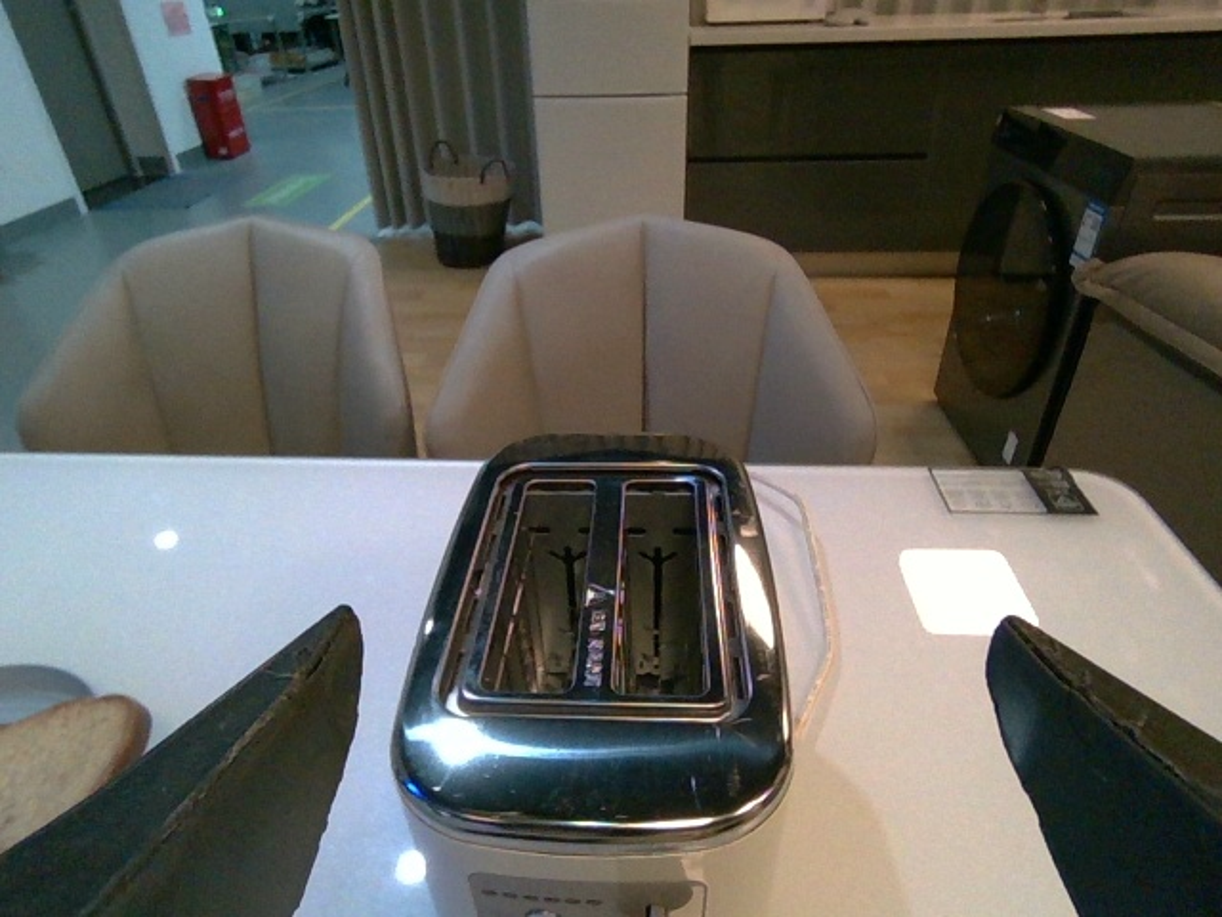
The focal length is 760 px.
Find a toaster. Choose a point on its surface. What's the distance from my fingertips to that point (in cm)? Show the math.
Where the fingertips would meet: at (670, 638), depth ≈ 10.0 cm
Toaster: at (592, 765), depth ≈ 26.5 cm
Forward = object depth - fingertip depth = 26.5 - 10.0 = 16.5 cm
Right of the fingertips ≈ -1.4 cm
Down from the fingertips ≈ 8.1 cm
Total distance = √(forward² + right² + down²) = √(16.5² + (-1.4)² + 8.1²) = 18.4 cm
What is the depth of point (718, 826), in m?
0.250
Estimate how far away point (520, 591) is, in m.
0.378
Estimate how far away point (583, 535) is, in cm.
42.8
